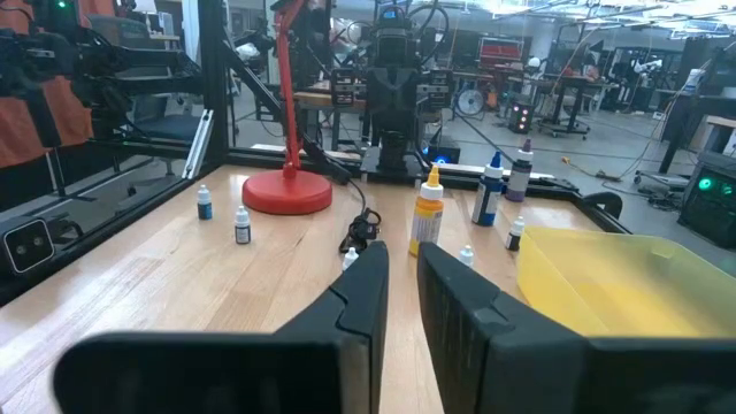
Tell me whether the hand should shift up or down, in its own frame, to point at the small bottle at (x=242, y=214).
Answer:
It's down in the gripper's frame.
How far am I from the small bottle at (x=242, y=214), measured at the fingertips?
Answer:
The gap is 16.4in.
